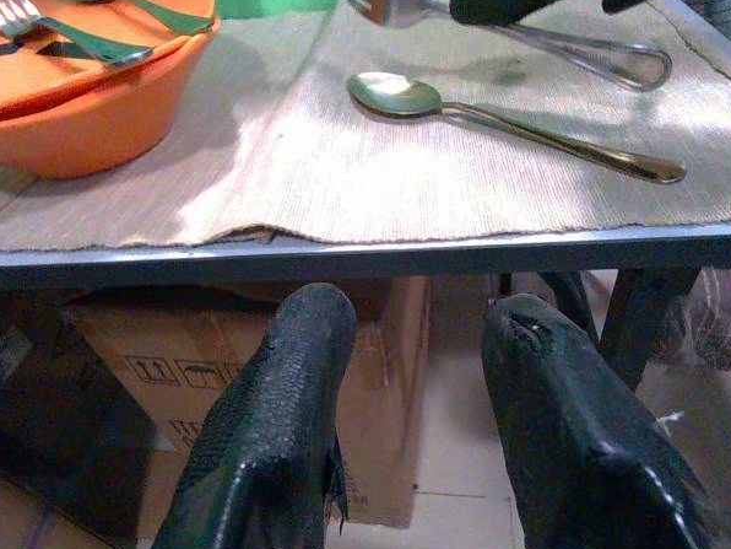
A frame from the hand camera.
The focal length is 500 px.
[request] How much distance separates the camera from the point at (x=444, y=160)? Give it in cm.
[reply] 24.7 cm, roughly.
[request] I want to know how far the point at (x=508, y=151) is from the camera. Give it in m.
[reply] 0.244 m, roughly.
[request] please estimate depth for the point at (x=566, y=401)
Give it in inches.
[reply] I'd estimate 2.5 in.
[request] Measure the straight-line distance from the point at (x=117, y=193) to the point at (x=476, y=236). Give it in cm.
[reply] approx 19.1 cm
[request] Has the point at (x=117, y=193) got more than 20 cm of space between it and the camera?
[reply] Yep.
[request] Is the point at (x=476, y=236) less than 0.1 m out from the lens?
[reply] Nope.
